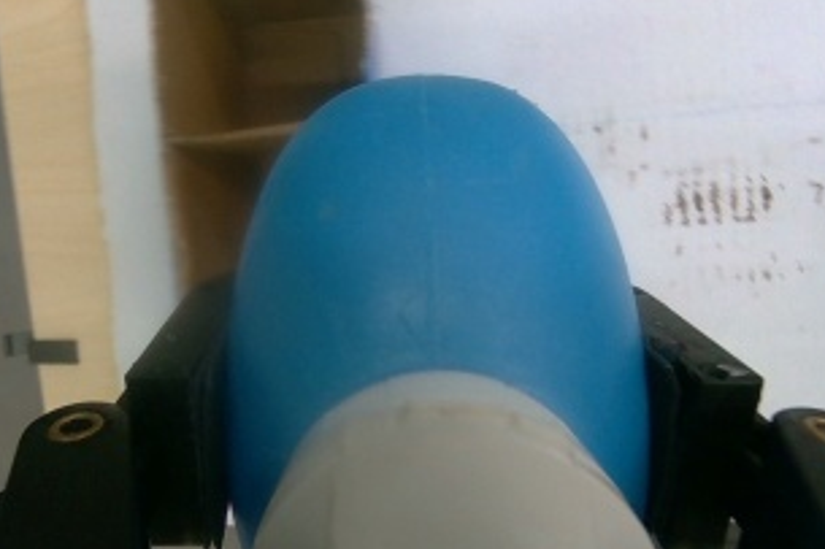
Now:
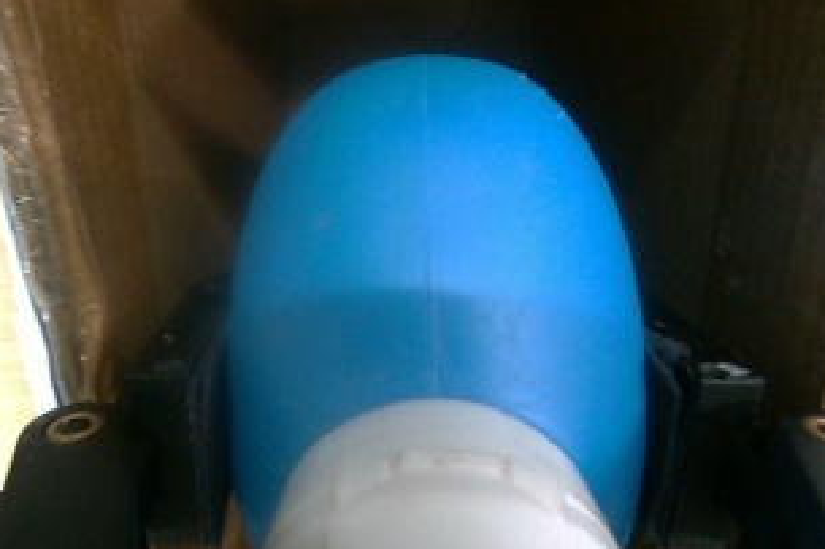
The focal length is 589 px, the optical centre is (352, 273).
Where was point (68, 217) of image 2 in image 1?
[181, 237]
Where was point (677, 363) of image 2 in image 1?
on the gripper
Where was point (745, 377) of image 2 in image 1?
on the gripper
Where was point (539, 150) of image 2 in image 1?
moved
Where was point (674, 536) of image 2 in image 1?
on the gripper
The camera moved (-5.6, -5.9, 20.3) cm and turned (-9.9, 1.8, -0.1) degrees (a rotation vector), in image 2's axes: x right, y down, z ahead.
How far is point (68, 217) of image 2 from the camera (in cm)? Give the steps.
Same point in image 1: (181, 237)
Lens distortion: small
With the camera's turn undone = (181, 237) rotated by (9.9, -1.8, 0.1) degrees = (156, 131)
Parallax in x = 156 - 68 = 88 px
Pixels from centre = 156 - 352 = -196 px
Depth = (focal length * move right - pixels from centre * move ahead) / parallax = (589 * (-5.6) - (-196) * 20.3) / 88 = (-3298.4 - (-3978.8)) / 88 = 680.4 / 88 = 7.7 cm
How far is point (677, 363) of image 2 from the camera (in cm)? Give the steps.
Same point in image 1: it moves with the camera, so can't triangulate
Estimated depth: about 7.7 cm
